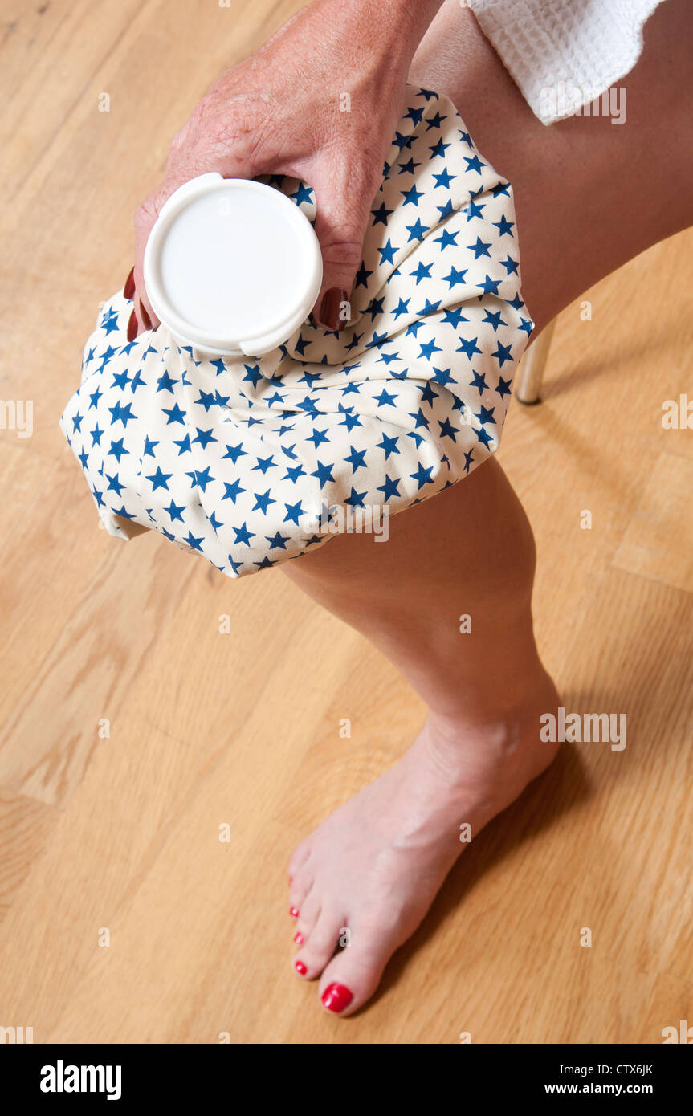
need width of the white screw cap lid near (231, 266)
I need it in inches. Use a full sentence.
Side to side, the width of the white screw cap lid near (231, 266) is about 3.1 in.
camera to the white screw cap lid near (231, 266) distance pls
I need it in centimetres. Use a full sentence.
The estimated depth of the white screw cap lid near (231, 266) from the camera is 71.5 cm.
